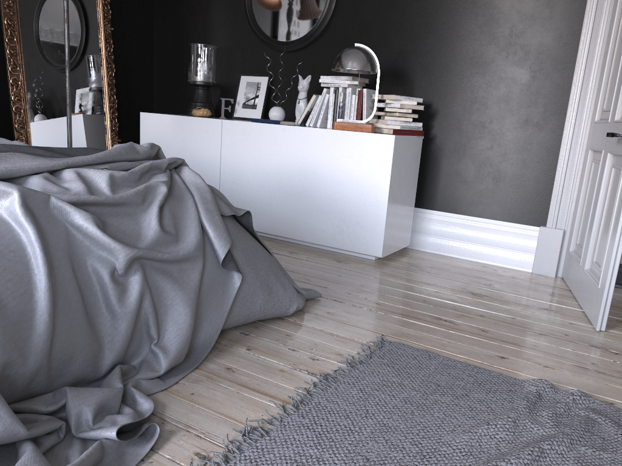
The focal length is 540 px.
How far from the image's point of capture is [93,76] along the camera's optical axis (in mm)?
4726

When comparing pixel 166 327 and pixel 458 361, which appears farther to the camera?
pixel 458 361

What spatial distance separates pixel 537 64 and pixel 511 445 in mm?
2832

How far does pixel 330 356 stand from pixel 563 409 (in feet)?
2.92

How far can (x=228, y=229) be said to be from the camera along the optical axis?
2442mm

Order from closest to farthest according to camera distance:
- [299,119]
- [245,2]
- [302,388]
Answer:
1. [302,388]
2. [299,119]
3. [245,2]

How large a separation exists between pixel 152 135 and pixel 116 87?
32.2 inches

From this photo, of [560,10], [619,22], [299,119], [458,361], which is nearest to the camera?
[458,361]

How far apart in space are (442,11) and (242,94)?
6.13 ft

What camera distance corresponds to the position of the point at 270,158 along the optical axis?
13.4 feet

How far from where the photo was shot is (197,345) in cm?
217

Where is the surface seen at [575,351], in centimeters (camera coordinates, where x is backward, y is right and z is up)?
(-250, 123, -50)

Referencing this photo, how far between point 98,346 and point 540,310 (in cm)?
234

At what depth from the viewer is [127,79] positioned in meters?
5.18

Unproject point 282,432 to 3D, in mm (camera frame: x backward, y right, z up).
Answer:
(-1671, -90, -588)

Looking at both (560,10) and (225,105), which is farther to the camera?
(225,105)

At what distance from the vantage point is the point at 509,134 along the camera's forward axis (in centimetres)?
380

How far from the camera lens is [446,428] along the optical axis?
1770 mm

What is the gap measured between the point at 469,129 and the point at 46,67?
11.1 ft

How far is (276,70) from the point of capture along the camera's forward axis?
470cm

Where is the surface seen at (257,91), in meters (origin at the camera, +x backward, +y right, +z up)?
(-4.77, -0.48, 1.35)

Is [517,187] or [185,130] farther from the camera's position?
[185,130]

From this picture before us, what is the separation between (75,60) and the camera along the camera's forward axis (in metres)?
4.56
